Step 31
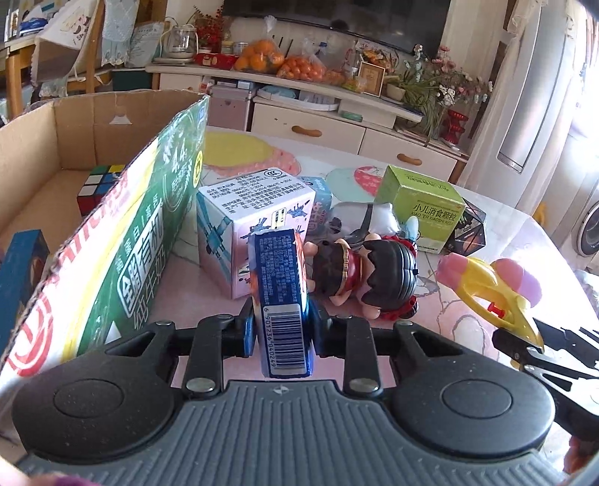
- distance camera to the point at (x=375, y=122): 119cm
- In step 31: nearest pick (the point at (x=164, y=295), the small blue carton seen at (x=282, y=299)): the small blue carton seen at (x=282, y=299)
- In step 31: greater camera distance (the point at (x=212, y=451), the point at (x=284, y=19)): the point at (x=284, y=19)
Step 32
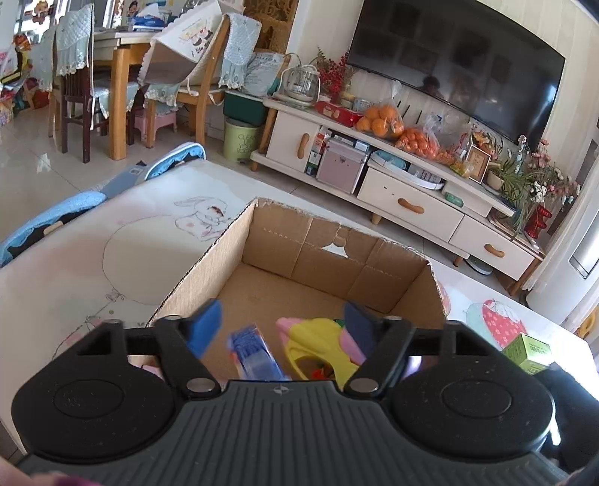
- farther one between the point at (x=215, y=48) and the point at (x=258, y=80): the point at (x=258, y=80)
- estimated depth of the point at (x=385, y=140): 116cm
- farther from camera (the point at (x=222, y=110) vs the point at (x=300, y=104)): the point at (x=222, y=110)
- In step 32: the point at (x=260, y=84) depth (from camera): 141cm
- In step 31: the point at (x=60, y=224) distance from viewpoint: 19cm
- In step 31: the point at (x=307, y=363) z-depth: 10cm
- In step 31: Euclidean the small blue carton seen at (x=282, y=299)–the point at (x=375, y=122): 130cm
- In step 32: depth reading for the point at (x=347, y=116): 117cm
